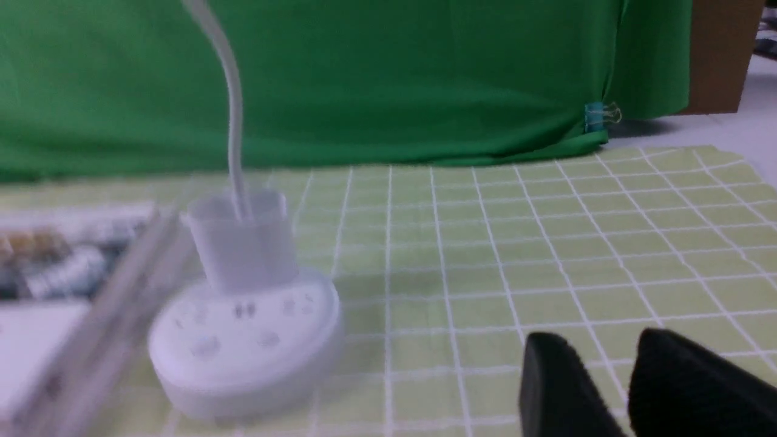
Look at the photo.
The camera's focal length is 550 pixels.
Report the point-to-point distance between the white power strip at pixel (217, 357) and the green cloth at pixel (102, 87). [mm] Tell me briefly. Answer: Looks like 439mm.
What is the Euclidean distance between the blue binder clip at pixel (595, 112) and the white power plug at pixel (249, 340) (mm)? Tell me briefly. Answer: 481mm or so.
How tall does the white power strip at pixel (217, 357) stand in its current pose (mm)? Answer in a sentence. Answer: It's 30mm tall.
